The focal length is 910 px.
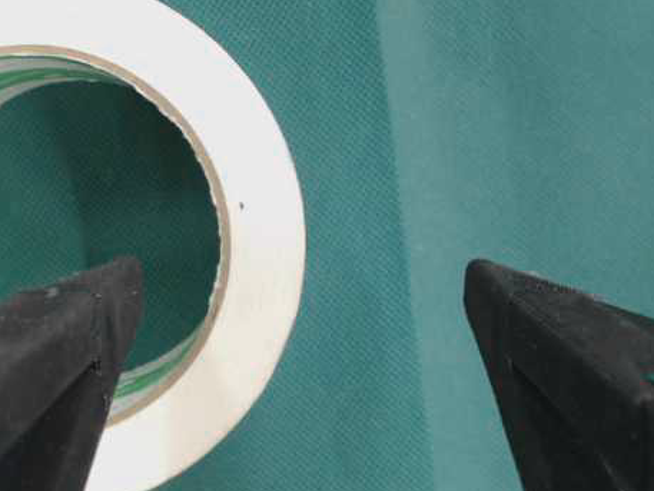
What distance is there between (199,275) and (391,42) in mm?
75

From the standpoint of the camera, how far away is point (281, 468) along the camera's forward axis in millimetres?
231

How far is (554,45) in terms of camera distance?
226 mm

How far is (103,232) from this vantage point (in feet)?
0.74

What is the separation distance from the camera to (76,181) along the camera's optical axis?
8.85 inches

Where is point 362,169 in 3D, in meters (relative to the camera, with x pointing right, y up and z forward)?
(0.009, 0.019, 0.227)

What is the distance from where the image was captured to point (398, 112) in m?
0.23

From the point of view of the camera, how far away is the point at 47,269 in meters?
0.23

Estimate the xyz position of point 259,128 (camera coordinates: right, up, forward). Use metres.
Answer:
(-0.014, 0.024, 0.183)

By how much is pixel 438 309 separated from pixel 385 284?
0.01 metres

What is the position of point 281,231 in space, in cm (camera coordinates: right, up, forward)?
(-0.9, 0.3, 18.3)

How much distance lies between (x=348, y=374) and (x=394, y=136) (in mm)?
61

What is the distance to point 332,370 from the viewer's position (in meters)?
0.23

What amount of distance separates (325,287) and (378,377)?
26 millimetres

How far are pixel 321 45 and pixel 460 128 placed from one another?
4.0cm

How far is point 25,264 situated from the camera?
225 mm

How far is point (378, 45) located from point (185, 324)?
0.09 meters

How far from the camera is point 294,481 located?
232mm
